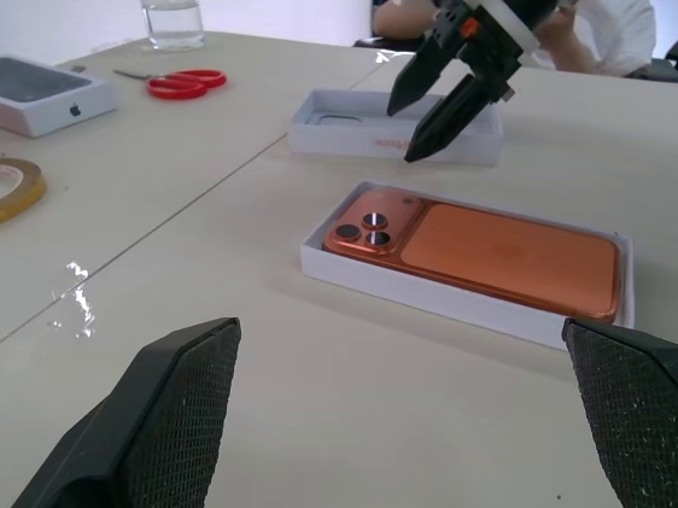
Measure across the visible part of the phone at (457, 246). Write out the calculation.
Physical size ~ 16.4 cm
Endpoints: (336, 218), (619, 284)
Apparent size = sqrt((619 - 336)**2 + (284 - 218)**2) = 291 px
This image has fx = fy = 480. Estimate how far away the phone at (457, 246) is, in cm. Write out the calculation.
Depth = focal length * physical size / apparent size = 480 * 16.4 / 291 = 27.1 cm
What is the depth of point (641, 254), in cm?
30.4
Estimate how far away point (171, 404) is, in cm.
6.9
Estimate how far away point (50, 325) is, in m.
0.258
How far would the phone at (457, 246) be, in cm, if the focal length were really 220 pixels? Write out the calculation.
Depth = focal length * physical size / apparent size = 220 * 16.4 / 291 = 12.4 cm
